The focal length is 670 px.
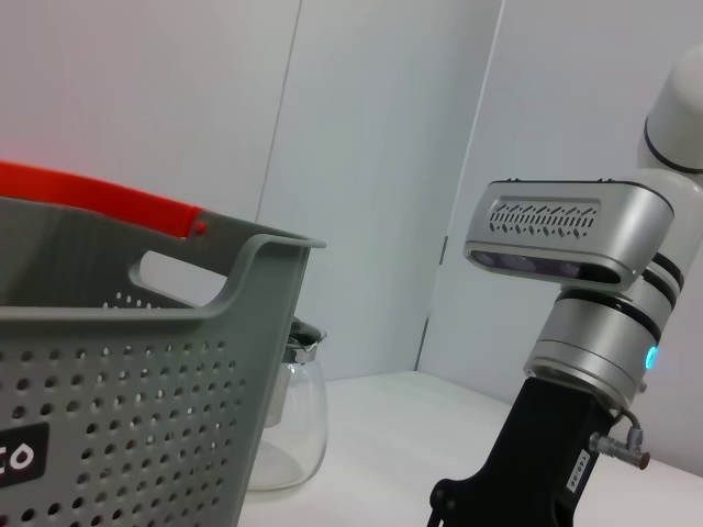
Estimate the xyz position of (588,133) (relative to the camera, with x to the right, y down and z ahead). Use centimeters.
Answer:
(31.6, -17.4, 87.5)

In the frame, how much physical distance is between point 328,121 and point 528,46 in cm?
36.6

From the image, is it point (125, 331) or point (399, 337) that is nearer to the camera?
point (125, 331)

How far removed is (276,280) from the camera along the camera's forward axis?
33.0cm

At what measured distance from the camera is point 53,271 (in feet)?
1.585

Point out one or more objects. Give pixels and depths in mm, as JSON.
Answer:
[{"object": "teapot", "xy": [287, 416], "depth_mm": 493}]

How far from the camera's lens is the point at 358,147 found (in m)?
0.766

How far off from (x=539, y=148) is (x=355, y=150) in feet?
0.955

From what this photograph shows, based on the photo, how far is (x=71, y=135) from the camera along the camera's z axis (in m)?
0.499

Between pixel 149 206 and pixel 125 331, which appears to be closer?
pixel 125 331

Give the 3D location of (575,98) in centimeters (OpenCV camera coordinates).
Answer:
(30.2, -22.2, 88.4)

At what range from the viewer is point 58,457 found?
0.252 metres

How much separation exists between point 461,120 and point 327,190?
0.942 feet

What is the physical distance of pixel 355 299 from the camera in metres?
0.834

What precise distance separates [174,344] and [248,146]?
15.06 inches

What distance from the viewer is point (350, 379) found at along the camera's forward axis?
2.847 feet

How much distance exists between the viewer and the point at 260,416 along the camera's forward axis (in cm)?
35.0

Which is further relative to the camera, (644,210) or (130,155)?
(130,155)
